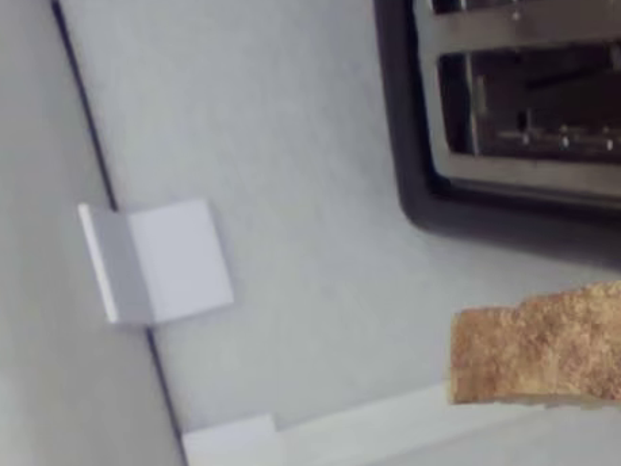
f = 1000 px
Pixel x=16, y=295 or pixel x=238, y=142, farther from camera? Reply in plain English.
Pixel x=238, y=142 is further.
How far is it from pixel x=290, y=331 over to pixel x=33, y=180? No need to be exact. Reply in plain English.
Straight line: 188 millimetres.
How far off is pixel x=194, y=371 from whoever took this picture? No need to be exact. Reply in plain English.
617 millimetres, roughly.
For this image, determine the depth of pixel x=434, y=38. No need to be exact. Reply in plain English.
Looks like 541 millimetres.
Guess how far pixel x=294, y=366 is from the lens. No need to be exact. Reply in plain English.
About 637 millimetres.
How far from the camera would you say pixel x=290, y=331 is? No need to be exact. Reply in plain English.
Roughly 641 millimetres.
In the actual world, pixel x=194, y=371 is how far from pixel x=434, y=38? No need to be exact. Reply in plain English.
They're about 239 millimetres apart.
